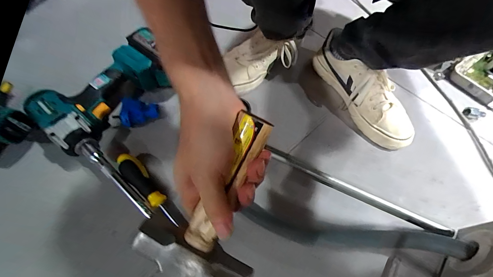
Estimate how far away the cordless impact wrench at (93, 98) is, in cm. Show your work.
Edges: (27, 116), (154, 39)
Actual size parallel to the image plane ≈ 26.8 cm
Apparent size = √((154 − 27)² + (116 − 39)²) = 149 px
Focal length ≈ 240 px
Distance from the camera = focal length × actual size / apparent size = 240 × 26.8 / 149 = 43.2 cm
